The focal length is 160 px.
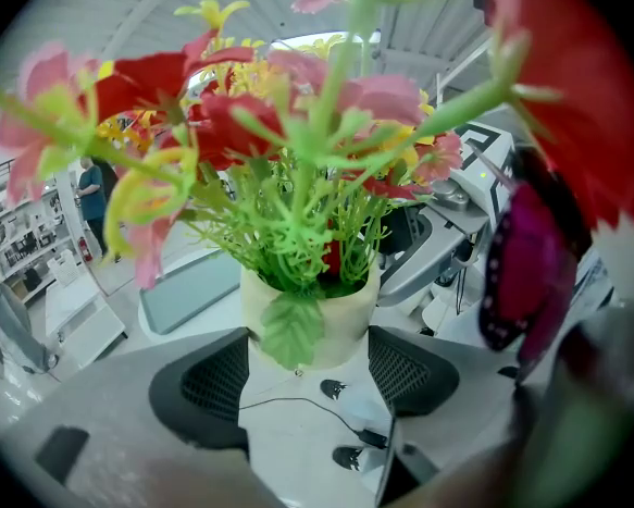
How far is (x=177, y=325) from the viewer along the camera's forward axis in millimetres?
278

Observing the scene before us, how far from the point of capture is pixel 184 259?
0.51 meters

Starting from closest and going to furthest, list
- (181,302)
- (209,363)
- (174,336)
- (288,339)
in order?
(209,363)
(288,339)
(174,336)
(181,302)

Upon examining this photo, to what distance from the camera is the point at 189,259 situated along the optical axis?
50.2cm

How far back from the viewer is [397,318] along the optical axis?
3.489 ft

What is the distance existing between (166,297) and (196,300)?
0.10m

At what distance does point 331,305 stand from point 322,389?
0.89 m

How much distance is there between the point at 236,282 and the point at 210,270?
0.425 ft

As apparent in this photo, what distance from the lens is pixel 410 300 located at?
1085mm

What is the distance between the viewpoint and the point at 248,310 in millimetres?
81

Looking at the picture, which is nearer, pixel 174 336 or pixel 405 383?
pixel 405 383

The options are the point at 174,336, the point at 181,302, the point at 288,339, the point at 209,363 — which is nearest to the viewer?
the point at 209,363

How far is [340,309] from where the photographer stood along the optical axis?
0.244ft

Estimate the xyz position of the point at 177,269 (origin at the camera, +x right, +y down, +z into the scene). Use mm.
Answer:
(-457, 54, 441)

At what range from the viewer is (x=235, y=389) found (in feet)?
0.21

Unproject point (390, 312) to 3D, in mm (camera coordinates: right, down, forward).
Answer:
(533, 425, 1100)

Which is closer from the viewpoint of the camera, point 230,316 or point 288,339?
point 288,339

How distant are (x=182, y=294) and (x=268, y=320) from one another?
45.5 centimetres

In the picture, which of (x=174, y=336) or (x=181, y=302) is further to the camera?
(x=181, y=302)

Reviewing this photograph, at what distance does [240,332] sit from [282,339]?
2.5 centimetres

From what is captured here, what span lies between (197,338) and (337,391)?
35.42 inches

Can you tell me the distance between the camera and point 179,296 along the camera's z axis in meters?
0.35

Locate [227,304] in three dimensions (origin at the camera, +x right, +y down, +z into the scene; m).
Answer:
(-0.210, 0.120, 0.352)
